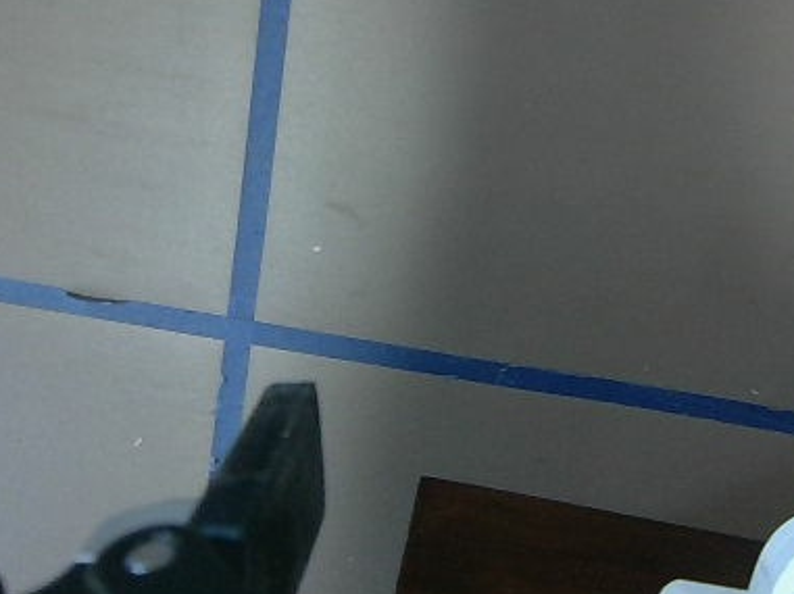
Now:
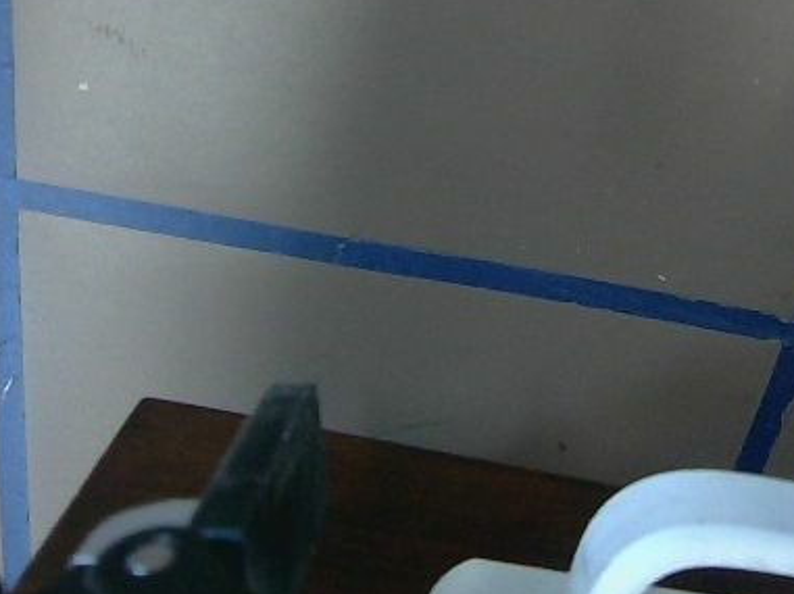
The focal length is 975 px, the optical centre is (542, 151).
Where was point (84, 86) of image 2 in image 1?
[316, 249]
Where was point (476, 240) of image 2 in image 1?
[609, 364]
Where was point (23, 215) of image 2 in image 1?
[254, 350]
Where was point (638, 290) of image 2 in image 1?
[736, 403]
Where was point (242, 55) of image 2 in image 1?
[439, 223]
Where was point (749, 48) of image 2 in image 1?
out of view
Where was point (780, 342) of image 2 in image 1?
out of view
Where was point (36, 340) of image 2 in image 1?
hidden
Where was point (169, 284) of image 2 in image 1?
[363, 404]
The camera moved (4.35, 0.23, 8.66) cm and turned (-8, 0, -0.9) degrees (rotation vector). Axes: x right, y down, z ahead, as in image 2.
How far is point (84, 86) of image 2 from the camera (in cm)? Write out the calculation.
Same point in image 1: (316, 249)
Lens distortion: small
Without the rotation = (316, 249) rotated by (8, 0, 0.9) degrees = (316, 109)
Parallax in x = 316 - 84 = 232 px
Pixels from centre = 316 - 542 = -226 px
Depth = (focal length × move right - pixels from centre × move ahead) / parallax = (975 × 4.35 - (-226) × 8.66) / 232 = (4241.25 - (-1957.16)) / 232 = 6198.41 / 232 = 26.7 cm
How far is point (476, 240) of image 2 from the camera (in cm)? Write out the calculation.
Same point in image 1: (609, 364)
Lens distortion: small
Without the rotation = (609, 364) rotated by (8, 0, 0.9) degrees = (605, 226)
Parallax in x = 605 - 476 = 129 px
Pixels from centre = 605 - 542 = 63 px
Depth = (focal length × move right - pixels from centre × move ahead) / parallax = (975 × 4.35 - 63 × 8.66) / 129 = (4241.25 - 545.58) / 129 = 3695.67 / 129 = 28.6 cm
